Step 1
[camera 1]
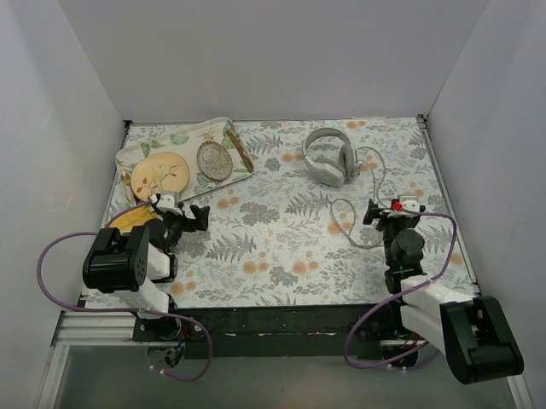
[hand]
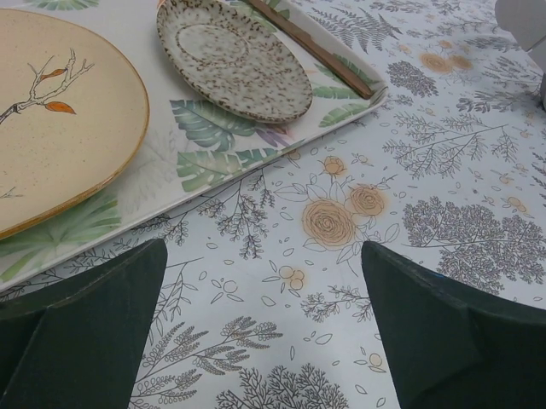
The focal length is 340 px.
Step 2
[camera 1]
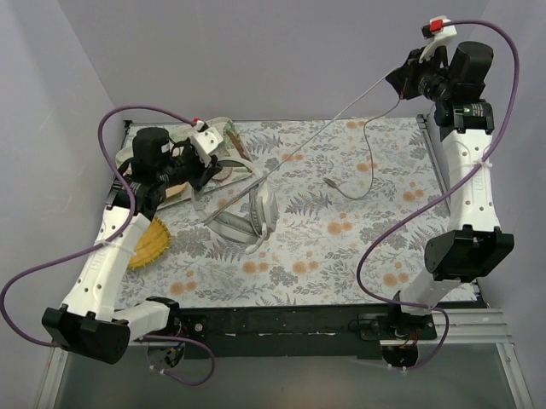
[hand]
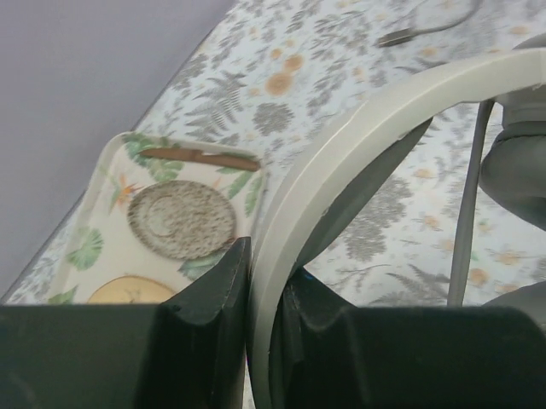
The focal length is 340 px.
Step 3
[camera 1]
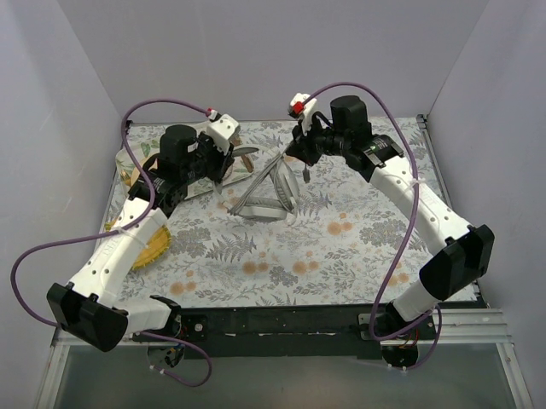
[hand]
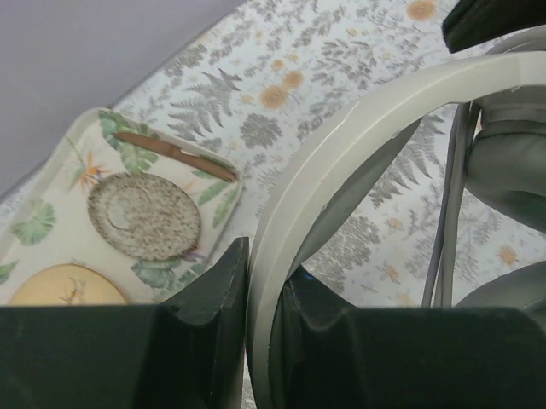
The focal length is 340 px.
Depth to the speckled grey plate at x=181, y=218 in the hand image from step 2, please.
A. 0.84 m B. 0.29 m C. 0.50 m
C.
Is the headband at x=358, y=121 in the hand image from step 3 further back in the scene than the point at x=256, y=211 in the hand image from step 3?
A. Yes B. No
B.
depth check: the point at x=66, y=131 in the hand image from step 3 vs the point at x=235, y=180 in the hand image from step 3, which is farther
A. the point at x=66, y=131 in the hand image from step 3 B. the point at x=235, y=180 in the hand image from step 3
A.
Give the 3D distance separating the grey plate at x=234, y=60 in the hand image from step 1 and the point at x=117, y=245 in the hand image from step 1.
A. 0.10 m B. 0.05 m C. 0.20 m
C.
